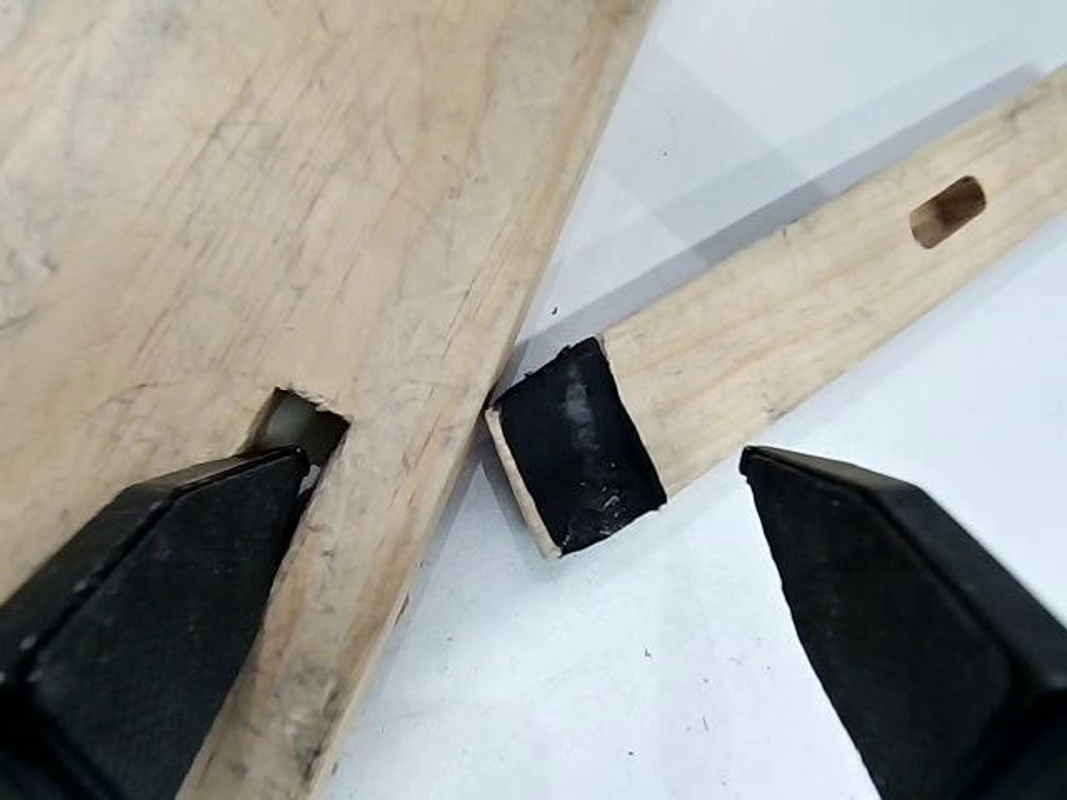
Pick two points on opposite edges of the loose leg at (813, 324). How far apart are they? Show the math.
True size ≈ 3.3 cm
Endpoints: (763, 240), (842, 372)
Apparent size = √((842 − 763)² + (372 − 240)²) = 154 px
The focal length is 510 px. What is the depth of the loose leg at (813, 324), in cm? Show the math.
Distance from the camera = focal length × true size / apparent size = 510 × 3.3 / 154 = 10.9 cm
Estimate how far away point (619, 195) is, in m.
0.13
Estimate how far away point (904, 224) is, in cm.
11.6
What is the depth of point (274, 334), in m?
0.09
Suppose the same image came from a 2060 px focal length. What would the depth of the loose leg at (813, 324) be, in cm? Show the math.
Distance from the camera = focal length × true size / apparent size = 2060 × 3.3 / 154 = 44.1 cm
